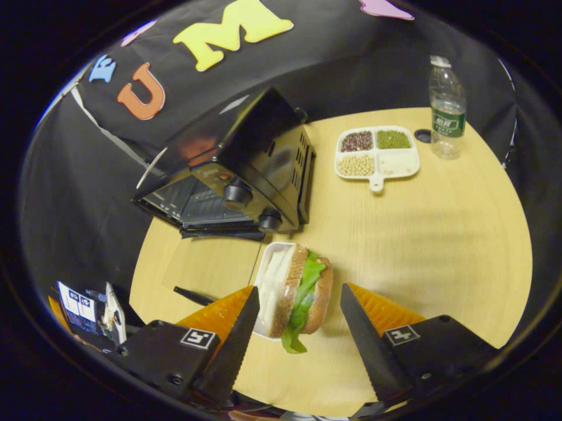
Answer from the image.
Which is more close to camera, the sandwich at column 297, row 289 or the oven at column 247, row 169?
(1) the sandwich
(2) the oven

1

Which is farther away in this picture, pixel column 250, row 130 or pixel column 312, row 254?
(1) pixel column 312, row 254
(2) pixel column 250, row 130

2

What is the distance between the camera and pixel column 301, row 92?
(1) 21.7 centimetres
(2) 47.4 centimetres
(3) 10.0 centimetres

2

